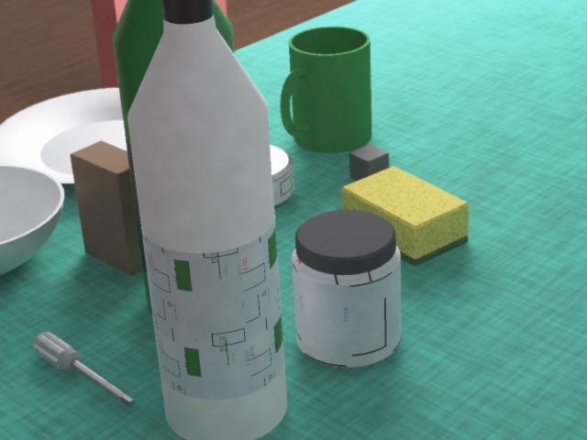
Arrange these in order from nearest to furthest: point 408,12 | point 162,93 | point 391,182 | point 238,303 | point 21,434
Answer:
point 162,93 < point 238,303 < point 21,434 < point 391,182 < point 408,12

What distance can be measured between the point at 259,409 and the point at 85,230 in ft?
0.99

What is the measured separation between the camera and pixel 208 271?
29.88 inches

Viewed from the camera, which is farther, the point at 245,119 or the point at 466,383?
the point at 466,383

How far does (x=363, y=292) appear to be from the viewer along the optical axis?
0.86 m

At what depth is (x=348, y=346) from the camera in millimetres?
881

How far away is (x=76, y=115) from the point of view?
131.0cm

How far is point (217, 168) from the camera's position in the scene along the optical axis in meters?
0.72

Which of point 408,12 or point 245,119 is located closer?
point 245,119

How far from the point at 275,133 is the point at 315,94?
0.301ft

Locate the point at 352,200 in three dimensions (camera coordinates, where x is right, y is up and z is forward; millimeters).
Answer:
(52, 17, 1060)

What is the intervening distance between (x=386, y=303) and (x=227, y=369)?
0.14 metres

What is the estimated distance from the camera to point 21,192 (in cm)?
110.8

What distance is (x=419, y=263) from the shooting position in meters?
1.02

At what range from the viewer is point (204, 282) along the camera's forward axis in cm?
76.3

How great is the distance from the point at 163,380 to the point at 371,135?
0.49m

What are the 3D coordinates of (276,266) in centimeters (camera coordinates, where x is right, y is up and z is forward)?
(-1.1, -3.1, 79.9)
